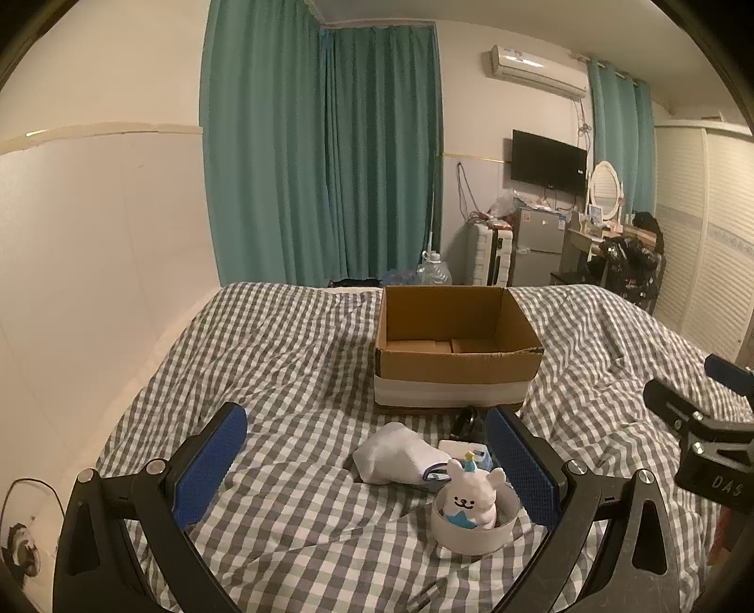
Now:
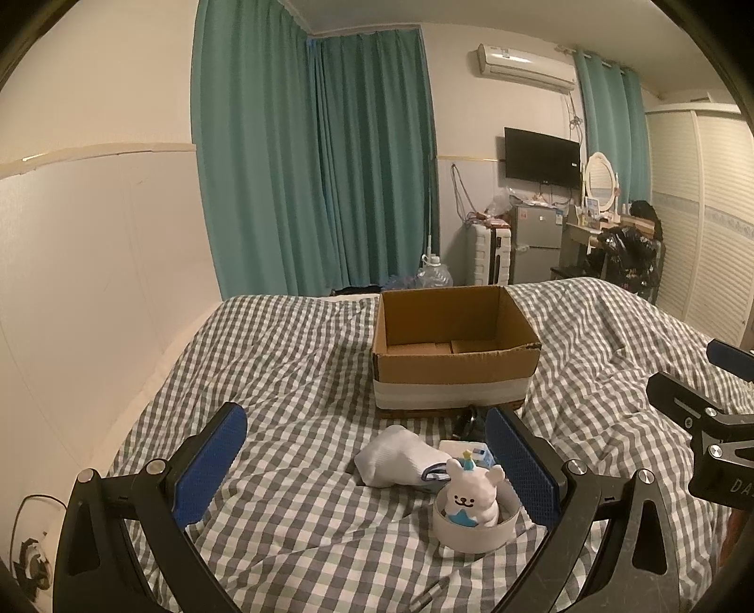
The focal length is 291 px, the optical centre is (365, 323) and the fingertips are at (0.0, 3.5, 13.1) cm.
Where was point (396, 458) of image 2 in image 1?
[396, 455]
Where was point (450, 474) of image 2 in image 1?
[451, 475]
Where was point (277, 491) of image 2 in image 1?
[274, 485]
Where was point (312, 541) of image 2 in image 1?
[310, 538]
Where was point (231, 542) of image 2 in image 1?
[226, 538]
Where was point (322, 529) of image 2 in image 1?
[320, 526]
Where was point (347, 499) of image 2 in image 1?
[345, 496]
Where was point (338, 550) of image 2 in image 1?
[336, 549]
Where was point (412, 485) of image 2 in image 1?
[410, 484]
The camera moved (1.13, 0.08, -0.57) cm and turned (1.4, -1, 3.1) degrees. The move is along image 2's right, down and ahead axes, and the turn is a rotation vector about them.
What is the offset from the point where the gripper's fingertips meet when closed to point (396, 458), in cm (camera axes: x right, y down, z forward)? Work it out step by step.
Match in image 1: (396, 455)
Lens distortion: small
With the camera's turn undone = (396, 455) rotated by (-1.4, 1, -3.1) degrees = (409, 462)
Disparity in x = 409 - 396 = 13 px
Pixels from centre = 409 - 365 = 44 px
Depth = (focal length · move right - pixels from centre · move ahead) / disparity = (291 · 1.13 - 44 · (-0.57)) / 13 = (328.83 - (-25.08)) / 13 = 353.91 / 13 = 27.2 cm
Right of the camera ≈ 3.2 cm
Down from the camera ≈ 13.7 cm
From the fingertips = (right, down, depth) - fingertips = (3.2, 13.7, 27.2) - (0.0, 3.5, 13.1) = (3.2, 10.2, 14.1) cm
Would closing now pinch that exact spot? no
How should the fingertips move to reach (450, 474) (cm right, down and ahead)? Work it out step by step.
Match in image 1: (451, 475)
Lens distortion: too large to triangulate
Estimated depth ≈ 22.1 cm
Right of the camera ≈ 7.5 cm
Down from the camera ≈ 13.2 cm
From the fingertips = (right, down, depth) - fingertips = (7.5, 13.2, 22.1) - (0.0, 3.5, 13.1) = (7.5, 9.7, 9.0) cm
Would closing now pinch that exact spot? no
